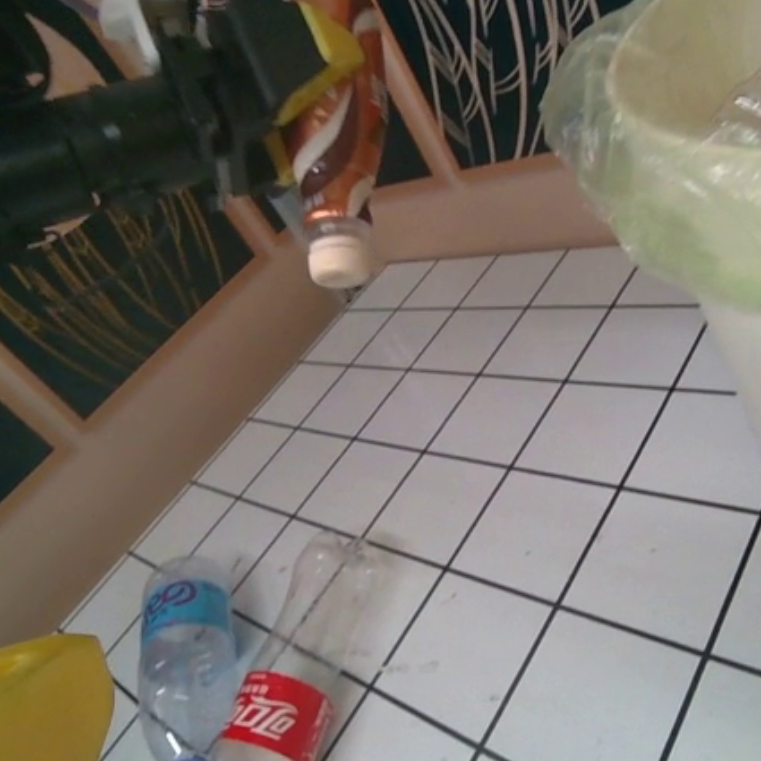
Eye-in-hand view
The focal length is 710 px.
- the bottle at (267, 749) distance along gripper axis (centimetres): 21.8
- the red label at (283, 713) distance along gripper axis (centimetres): 23.6
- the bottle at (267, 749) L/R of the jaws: left
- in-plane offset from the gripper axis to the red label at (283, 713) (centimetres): left 9.5 / down 29.1
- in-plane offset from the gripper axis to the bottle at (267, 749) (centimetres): left 10.2 / down 30.0
